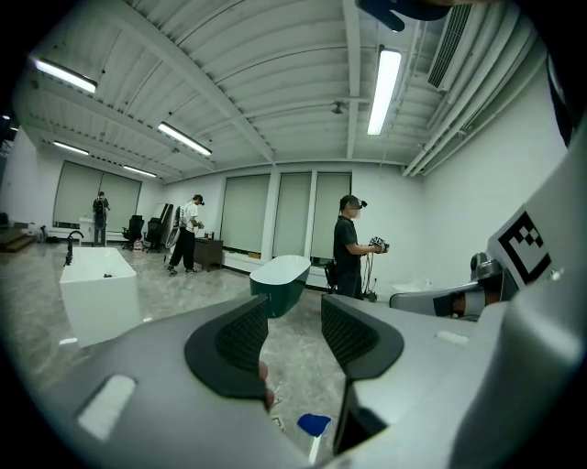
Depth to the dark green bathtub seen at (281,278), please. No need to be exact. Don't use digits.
Two hundred six centimetres.

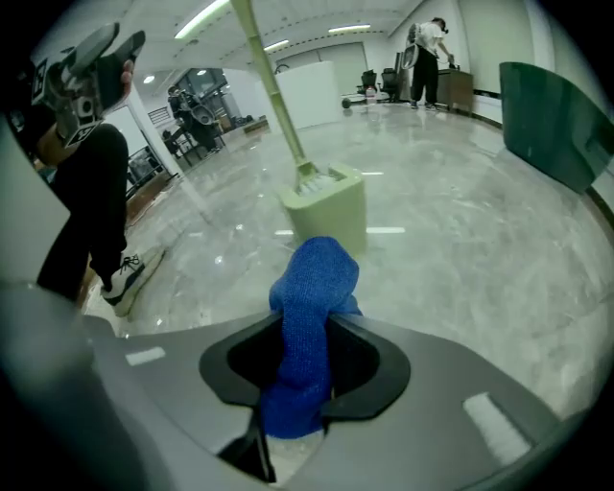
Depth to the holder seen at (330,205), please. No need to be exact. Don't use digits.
Fourteen centimetres.

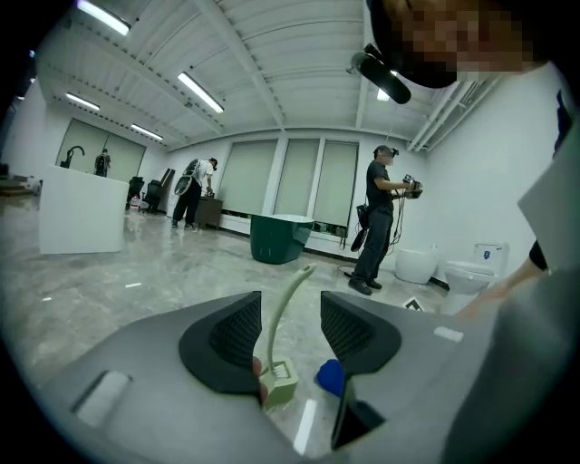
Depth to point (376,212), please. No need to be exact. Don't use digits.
One hundred fifteen centimetres.

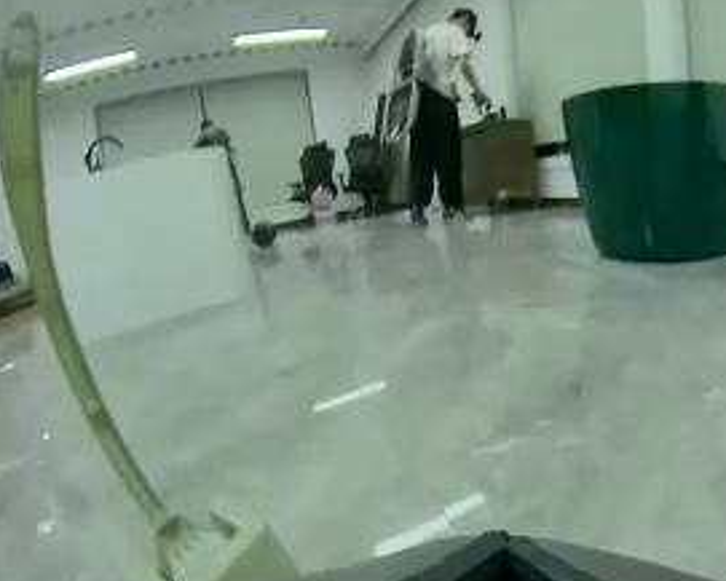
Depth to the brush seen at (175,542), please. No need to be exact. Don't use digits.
Twenty-five centimetres.

